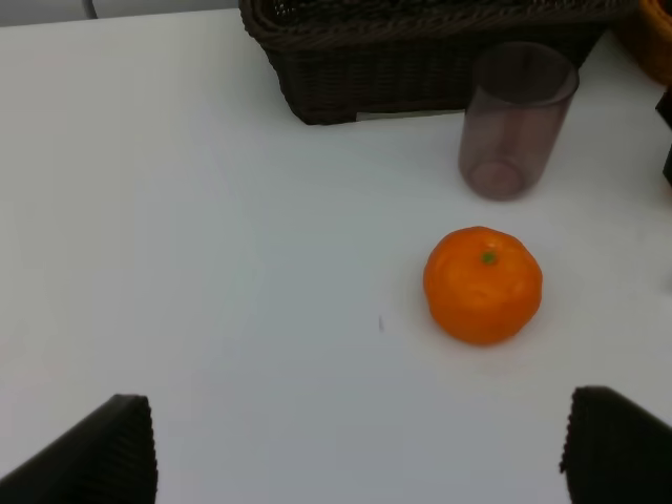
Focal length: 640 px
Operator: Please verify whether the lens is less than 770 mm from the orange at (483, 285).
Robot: yep
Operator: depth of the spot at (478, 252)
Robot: 405 mm
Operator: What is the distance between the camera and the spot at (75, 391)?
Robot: 411 mm
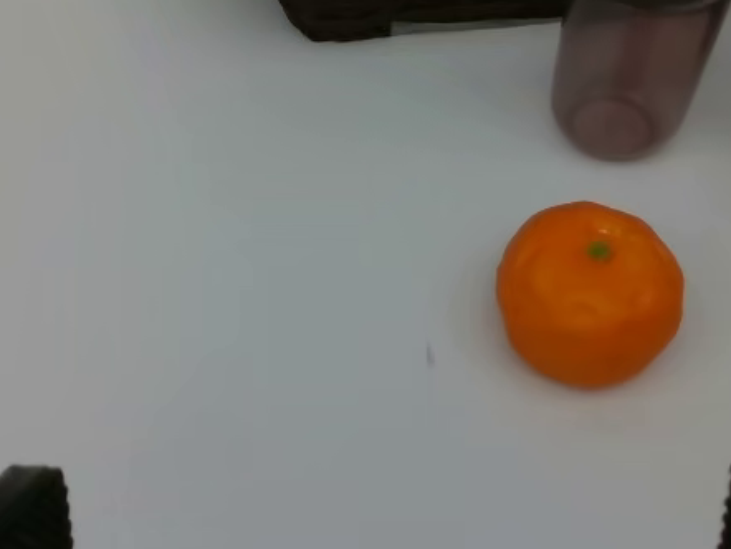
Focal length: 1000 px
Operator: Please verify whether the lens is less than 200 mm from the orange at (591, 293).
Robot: nope
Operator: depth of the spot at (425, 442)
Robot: 415 mm
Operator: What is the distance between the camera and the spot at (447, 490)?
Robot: 403 mm
